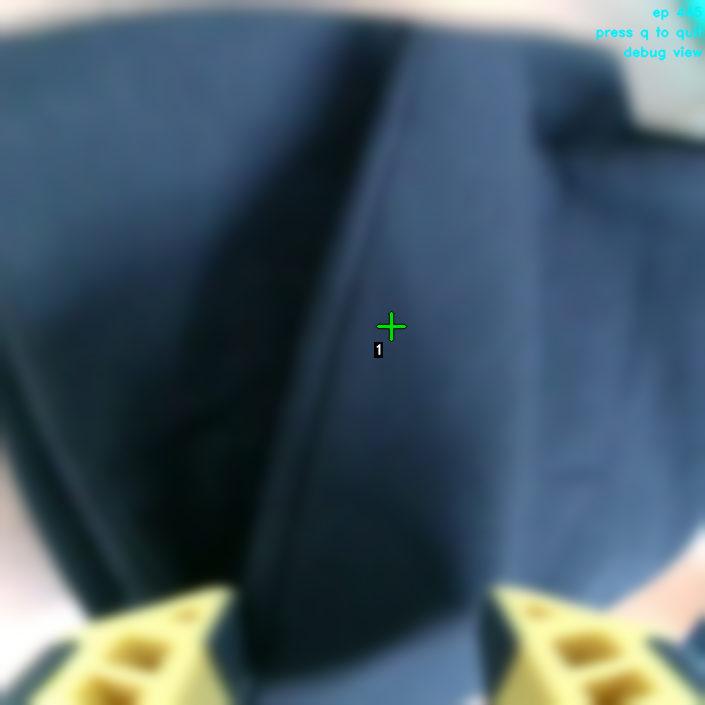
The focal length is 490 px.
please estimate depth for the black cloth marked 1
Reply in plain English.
Estimated at 96 mm.

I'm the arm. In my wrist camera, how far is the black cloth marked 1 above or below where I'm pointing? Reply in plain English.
Estimate: 47 mm up.

